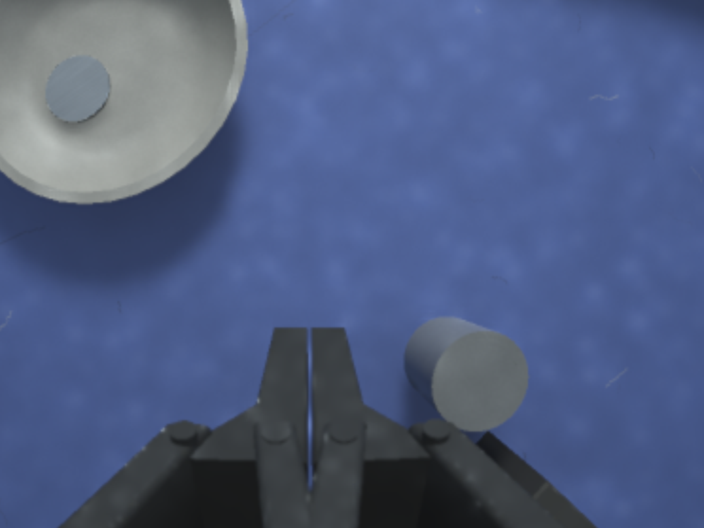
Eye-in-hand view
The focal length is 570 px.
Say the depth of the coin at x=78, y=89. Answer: ~14.4 cm
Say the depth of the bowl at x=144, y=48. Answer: ~14.9 cm
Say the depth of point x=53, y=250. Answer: ~15.0 cm
